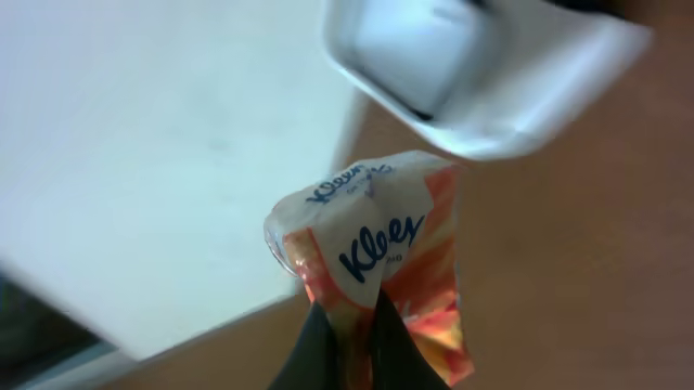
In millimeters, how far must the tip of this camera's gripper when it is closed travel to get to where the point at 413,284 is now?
22

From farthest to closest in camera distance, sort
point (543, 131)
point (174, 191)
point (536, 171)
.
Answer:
point (174, 191)
point (536, 171)
point (543, 131)

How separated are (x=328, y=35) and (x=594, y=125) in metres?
0.19

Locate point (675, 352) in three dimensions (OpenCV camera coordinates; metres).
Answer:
(0.173, 0.083, 0.182)

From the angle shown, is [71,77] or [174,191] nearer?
[71,77]

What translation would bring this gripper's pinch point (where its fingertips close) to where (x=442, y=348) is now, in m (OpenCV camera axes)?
(0.030, 0.011, 0.010)

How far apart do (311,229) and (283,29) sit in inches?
8.44

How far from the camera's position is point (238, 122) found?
0.30 m

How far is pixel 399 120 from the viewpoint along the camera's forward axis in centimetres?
32.4

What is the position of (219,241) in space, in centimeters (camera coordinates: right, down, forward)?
(-16.1, 6.1, 45.5)

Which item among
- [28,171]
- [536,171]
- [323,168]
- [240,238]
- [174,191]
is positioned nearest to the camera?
[536,171]

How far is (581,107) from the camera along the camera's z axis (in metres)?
0.19

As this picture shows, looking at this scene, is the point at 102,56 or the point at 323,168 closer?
the point at 102,56

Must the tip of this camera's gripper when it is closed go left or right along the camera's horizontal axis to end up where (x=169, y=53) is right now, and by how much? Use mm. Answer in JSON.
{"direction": "left", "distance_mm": 112}

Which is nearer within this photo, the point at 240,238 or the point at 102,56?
the point at 102,56

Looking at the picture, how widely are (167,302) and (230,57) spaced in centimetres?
43.1

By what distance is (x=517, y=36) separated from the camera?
0.14 metres

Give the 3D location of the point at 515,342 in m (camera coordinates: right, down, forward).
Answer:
(0.136, 0.118, 0.275)

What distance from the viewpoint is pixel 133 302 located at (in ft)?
1.58

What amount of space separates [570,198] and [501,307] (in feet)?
0.37

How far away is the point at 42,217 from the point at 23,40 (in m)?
0.17

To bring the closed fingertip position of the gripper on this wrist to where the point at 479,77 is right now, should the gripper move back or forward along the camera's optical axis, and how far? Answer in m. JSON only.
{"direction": "forward", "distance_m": 0.065}

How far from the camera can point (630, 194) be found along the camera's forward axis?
180 millimetres

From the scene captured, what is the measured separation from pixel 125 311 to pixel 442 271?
1.750ft

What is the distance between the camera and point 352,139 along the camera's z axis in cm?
40.2

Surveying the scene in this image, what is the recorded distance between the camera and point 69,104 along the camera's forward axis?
223mm

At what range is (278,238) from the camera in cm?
9.0
